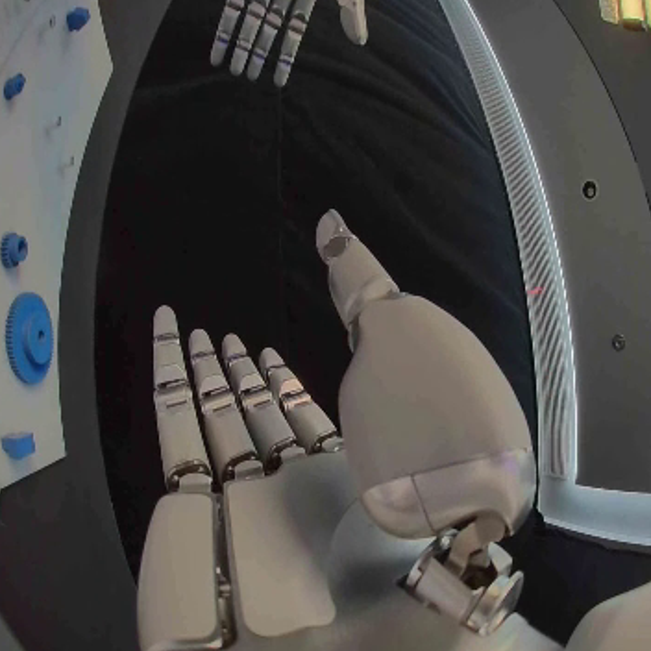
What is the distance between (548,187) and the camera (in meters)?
0.904

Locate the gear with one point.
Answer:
(28, 339)

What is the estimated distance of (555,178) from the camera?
862mm

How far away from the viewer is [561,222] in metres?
0.867

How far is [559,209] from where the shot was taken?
2.849ft

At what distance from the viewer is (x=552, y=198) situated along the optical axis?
0.895 metres
